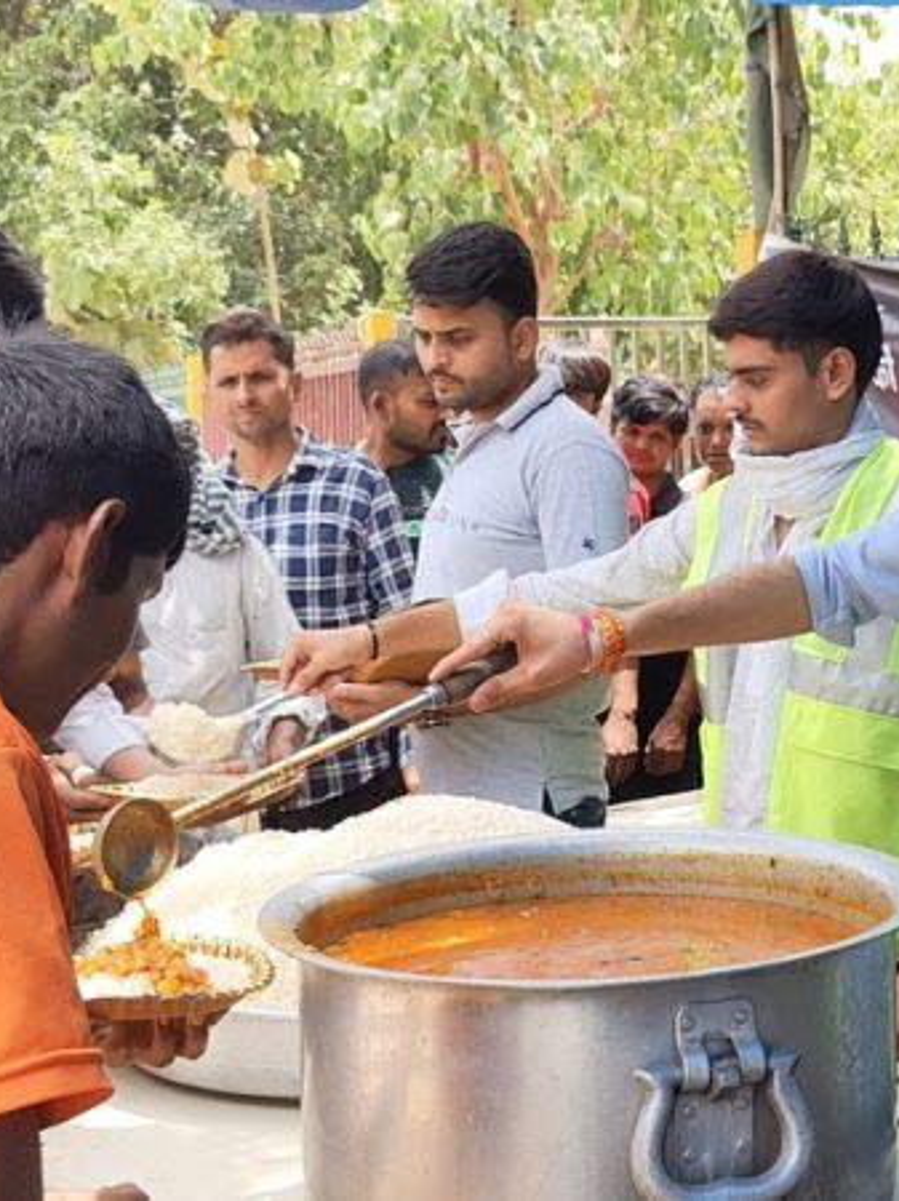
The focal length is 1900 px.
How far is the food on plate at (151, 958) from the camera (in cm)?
178.0
